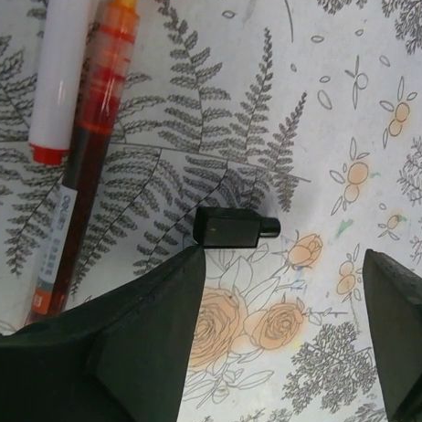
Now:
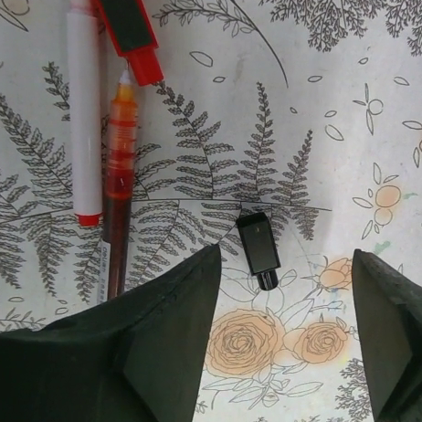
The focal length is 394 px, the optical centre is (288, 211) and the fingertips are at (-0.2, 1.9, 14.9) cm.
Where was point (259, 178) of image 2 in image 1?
[250, 136]
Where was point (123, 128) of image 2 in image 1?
[119, 41]
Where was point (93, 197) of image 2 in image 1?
[63, 125]
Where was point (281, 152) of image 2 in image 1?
[276, 110]
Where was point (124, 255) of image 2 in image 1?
[89, 209]
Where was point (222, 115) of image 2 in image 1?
[225, 56]
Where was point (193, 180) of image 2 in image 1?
[181, 127]
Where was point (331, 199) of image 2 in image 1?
[311, 169]
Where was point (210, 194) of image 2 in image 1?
[197, 146]
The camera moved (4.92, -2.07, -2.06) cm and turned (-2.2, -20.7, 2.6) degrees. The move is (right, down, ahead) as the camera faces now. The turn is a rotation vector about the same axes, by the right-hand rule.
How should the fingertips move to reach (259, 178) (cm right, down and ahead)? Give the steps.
Same point in image 1: (250, 136)
Lens distortion: small
With the camera's turn undone = (250, 136) rotated by (2.2, 20.7, -2.6) degrees = (391, 116)
Disparity in x = 391 − 259 = 132 px
Pixels from centre = 391 − 288 = 103 px
Depth = (focal length × move right − pixels from centre × move ahead) / disparity = (394 × 4.92 − 103 × (-2.06)) / 132 = (1938.48 − (-212.18)) / 132 = 2150.66 / 132 = 16.3 cm
Right of the camera = (x − centre x) × depth / focal length = (259 − 288) × 16.3 / 394 = -1.2 cm
Down from the camera = (y − centre y) × depth / focal length = (178 − 211) × 16.3 / 394 = -1.4 cm
Offset = (right, down, depth) − fingertips = (-1.2, -1.4, 16.3) − (-0.2, 1.9, 14.9) = (-1.0, -3.3, 1.4) cm
Between the fingers? no
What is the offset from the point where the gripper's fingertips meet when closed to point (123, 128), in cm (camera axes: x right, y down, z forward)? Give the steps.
Same point in image 1: (119, 41)
Lens distortion: small
With the camera's turn undone = (119, 41) rotated by (2.2, 20.7, -2.6) degrees = (262, 42)
Disparity in x = 262 − 123 = 139 px
Pixels from centre = 262 − 288 = -26 px
Depth = (focal length × move right − pixels from centre × move ahead) / disparity = (394 × 4.92 − (-26) × (-2.06)) / 139 = (1938.48 − 53.56) / 139 = 1884.92 / 139 = 13.6 cm
Right of the camera = (x − centre x) × depth / focal length = (123 − 288) × 13.6 / 394 = -5.7 cm
Down from the camera = (y − centre y) × depth / focal length = (128 − 211) × 13.6 / 394 = -2.9 cm
Offset = (right, down, depth) − fingertips = (-5.7, -2.9, 13.6) − (-0.2, 1.9, 14.9) = (-5.5, -4.8, -1.3) cm
Between the fingers? no
